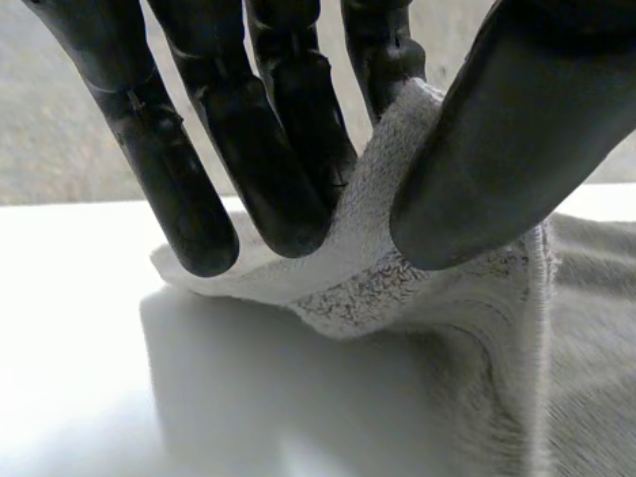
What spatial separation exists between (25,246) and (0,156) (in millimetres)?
153

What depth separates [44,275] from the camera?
39.9 cm

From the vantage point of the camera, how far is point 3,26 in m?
0.527

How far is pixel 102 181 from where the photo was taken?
1.942 feet

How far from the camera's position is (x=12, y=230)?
49.4cm

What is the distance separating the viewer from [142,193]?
606mm

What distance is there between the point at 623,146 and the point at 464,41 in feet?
1.078

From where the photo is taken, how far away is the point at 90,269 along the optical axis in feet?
1.346

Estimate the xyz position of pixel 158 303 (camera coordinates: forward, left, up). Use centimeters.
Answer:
(35.2, 10.2, -4.2)

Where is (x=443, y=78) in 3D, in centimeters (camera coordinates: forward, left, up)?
(67.5, -16.0, 20.4)

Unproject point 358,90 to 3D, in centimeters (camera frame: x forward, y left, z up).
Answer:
(64.5, -4.9, 17.7)

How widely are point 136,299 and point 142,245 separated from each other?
0.378 feet

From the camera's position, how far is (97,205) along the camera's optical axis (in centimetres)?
58.1

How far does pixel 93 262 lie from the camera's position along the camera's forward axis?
0.422m

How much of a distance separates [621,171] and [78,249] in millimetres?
768

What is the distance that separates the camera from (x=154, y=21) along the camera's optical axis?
560 millimetres
